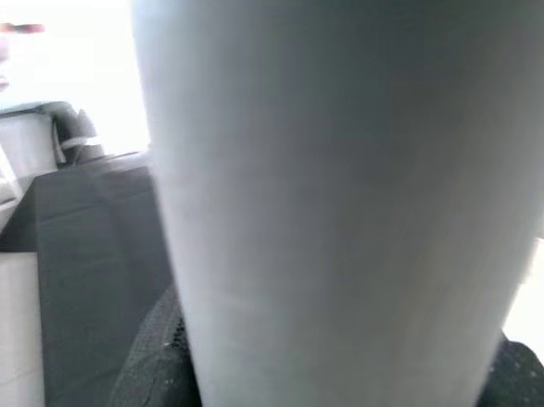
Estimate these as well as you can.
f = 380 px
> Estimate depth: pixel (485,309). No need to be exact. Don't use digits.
two inches
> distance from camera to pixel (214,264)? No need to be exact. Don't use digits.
two inches
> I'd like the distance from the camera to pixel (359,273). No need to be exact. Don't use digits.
two inches
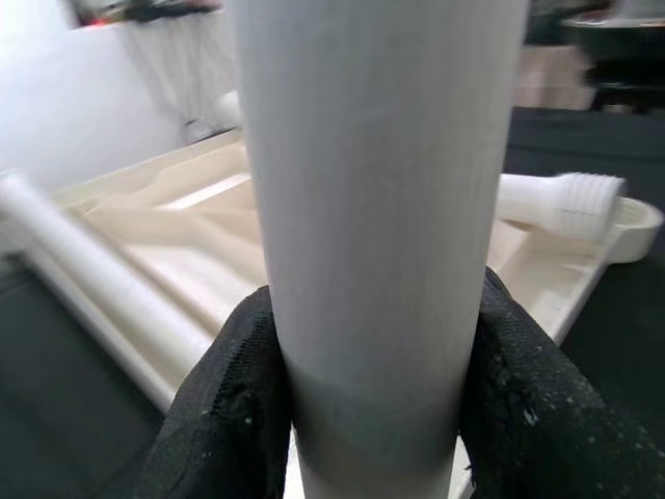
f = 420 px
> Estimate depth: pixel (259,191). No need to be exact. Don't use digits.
two inches
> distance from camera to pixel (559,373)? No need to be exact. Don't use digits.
two inches
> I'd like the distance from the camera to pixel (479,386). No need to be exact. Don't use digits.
three inches
